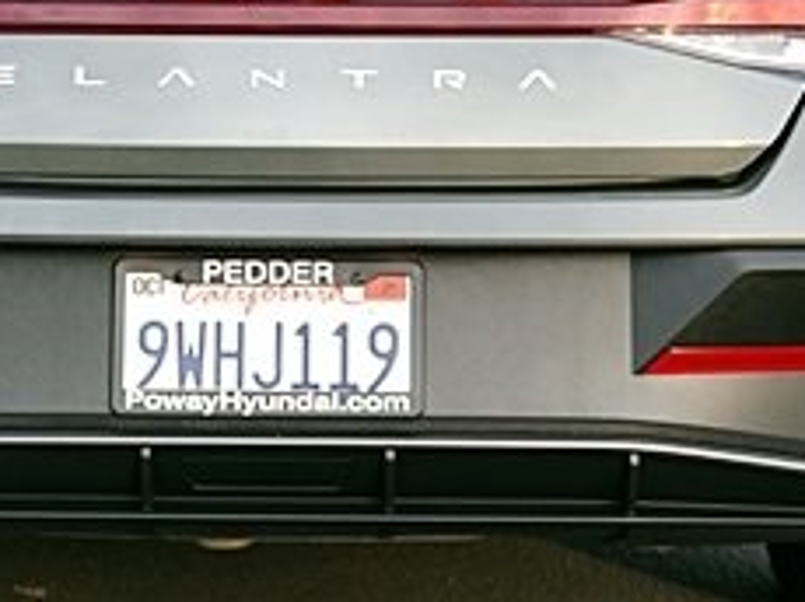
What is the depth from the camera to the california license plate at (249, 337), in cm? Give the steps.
Edges: (116, 335), (417, 341)
Actual size across the view ≈ 30.3 cm
Size in the image = sqrt((417 - 116)^2 + (341 - 335)^2) = 301 px
Focal length ≈ 2490 px
Depth = focal length * actual size / size in the image = 2490 * 30.3 / 301 = 250.7 cm
